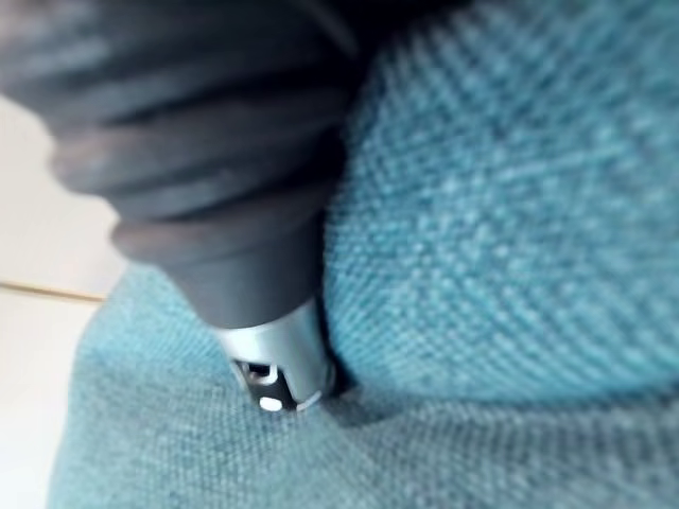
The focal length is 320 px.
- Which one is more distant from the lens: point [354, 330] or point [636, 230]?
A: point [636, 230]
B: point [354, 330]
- B
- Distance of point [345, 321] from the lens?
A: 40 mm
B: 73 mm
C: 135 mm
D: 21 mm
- B
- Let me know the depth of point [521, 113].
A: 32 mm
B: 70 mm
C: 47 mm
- C
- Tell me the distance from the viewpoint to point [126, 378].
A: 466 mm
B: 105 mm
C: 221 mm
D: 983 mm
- B
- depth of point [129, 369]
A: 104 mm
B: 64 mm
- A
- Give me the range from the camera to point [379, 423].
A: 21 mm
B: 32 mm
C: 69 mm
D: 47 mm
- C
